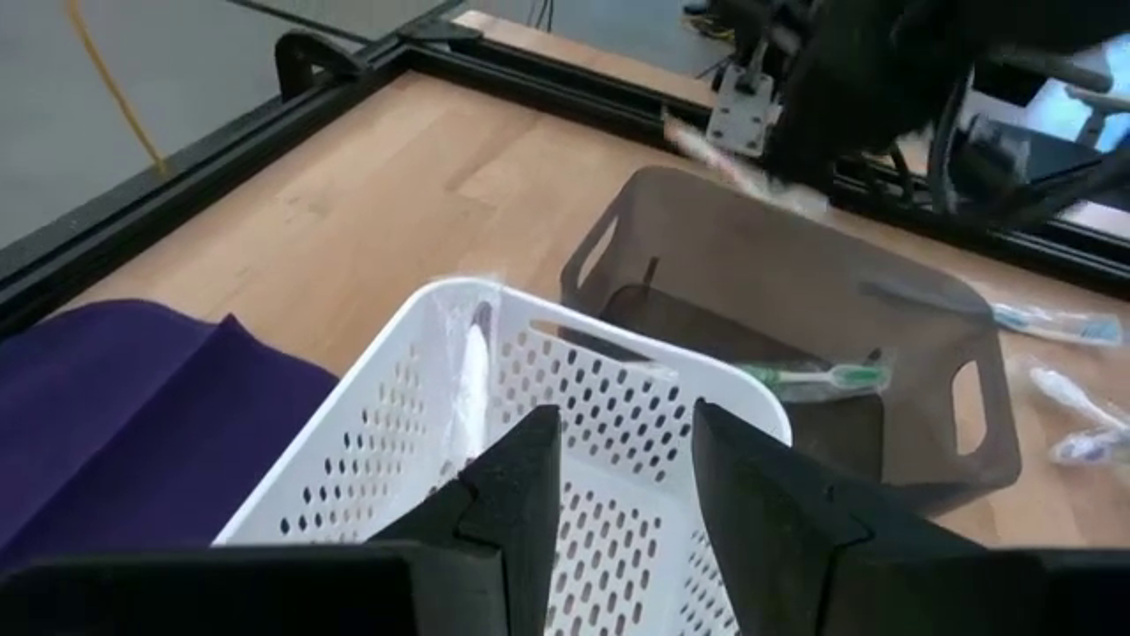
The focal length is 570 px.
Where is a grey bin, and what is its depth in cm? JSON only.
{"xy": [919, 355], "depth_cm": 31.4}
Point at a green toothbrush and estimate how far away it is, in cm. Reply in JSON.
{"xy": [804, 375], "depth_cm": 32.2}
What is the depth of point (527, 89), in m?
0.506
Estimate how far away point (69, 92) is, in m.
1.844
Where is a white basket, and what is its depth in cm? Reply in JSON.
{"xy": [583, 444], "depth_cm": 26.4}
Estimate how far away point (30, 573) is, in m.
0.036
